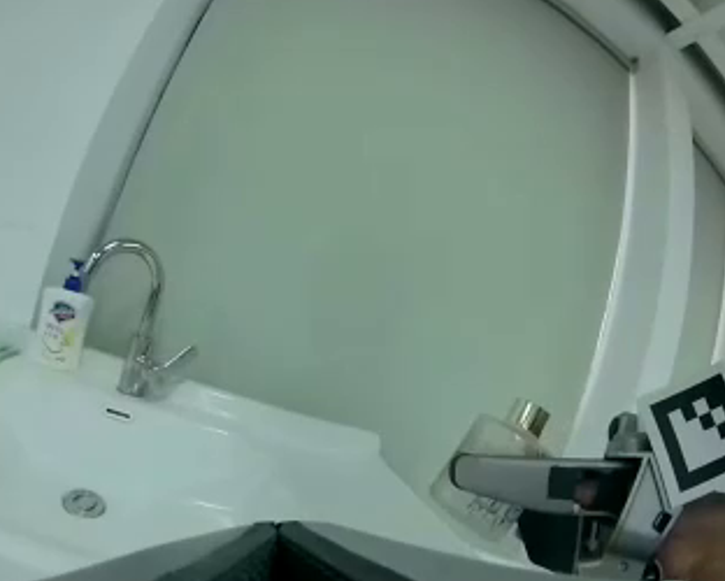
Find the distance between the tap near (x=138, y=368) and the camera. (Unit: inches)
19.7
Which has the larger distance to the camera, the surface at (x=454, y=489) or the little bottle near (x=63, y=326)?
little bottle near (x=63, y=326)
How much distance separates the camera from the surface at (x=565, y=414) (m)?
1.127
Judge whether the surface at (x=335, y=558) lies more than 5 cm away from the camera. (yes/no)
yes
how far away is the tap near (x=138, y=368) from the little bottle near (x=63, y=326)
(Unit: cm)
15.7
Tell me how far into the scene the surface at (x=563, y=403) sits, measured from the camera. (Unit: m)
1.124
